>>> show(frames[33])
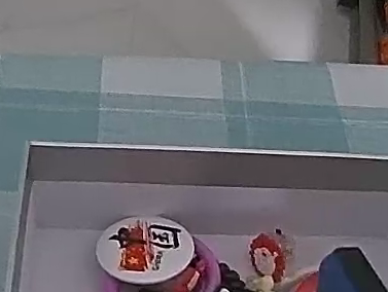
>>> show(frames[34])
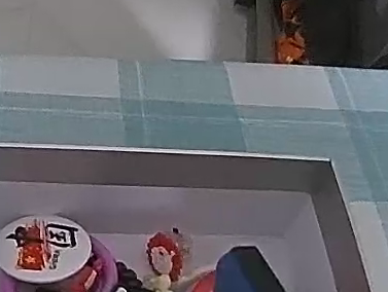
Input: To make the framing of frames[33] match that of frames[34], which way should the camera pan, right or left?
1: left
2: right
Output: 2: right
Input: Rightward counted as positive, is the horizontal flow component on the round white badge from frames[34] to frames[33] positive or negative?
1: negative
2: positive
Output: 2: positive
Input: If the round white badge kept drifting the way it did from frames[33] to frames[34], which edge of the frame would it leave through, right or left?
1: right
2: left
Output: 2: left
